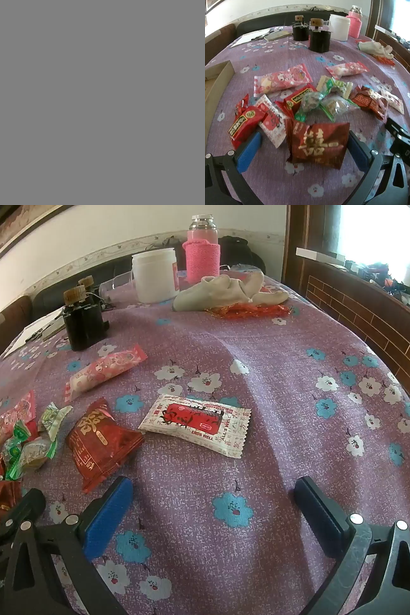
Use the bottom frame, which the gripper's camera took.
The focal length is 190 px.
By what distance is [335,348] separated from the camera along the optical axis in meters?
0.184

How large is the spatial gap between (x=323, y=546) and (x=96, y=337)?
307mm

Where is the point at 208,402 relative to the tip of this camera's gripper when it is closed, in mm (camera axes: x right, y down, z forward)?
(-3, -50, 14)

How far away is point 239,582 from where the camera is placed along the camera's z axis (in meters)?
0.069

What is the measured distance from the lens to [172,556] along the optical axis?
8.1 centimetres

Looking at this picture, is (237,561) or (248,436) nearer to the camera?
(237,561)

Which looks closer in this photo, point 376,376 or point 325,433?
point 325,433

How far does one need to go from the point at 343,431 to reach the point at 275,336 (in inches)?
5.31

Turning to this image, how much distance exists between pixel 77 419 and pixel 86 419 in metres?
0.039

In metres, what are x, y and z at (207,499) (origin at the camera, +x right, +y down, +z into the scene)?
(0.001, 0.050, 0.102)

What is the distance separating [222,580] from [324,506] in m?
0.064

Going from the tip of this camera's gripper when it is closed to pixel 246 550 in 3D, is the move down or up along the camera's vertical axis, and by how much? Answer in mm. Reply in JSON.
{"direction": "down", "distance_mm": 29}

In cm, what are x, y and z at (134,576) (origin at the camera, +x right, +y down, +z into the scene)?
(-4.1, 9.0, 7.2)

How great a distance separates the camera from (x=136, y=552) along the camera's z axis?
0.268ft

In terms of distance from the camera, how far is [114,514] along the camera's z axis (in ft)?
0.257

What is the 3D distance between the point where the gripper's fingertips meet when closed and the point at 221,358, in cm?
9.8

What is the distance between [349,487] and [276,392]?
9.4 centimetres

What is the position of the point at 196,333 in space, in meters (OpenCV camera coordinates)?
(-0.010, -0.081, 0.193)

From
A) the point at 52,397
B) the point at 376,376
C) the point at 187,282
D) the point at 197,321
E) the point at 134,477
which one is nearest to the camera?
the point at 134,477

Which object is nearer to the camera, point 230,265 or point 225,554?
point 225,554

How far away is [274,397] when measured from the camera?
14.9 cm

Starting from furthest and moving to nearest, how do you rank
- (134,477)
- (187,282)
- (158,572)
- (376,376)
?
(187,282) → (376,376) → (134,477) → (158,572)

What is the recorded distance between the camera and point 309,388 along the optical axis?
0.514ft

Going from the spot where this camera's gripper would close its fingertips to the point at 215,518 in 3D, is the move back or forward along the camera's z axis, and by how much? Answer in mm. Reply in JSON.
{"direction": "back", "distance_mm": 32}

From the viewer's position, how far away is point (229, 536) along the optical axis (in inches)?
3.44

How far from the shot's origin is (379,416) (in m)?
0.130

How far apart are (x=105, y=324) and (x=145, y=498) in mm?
256
